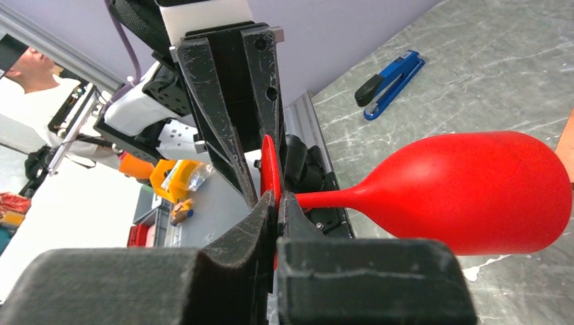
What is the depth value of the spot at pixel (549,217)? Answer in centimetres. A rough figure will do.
15 centimetres

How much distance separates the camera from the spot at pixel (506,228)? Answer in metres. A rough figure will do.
0.15 metres

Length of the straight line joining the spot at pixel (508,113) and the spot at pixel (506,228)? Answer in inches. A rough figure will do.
14 inches

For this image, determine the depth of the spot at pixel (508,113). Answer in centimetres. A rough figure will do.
42 centimetres

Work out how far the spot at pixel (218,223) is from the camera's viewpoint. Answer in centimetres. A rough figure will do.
75 centimetres

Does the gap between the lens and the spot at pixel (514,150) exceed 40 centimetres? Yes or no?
no

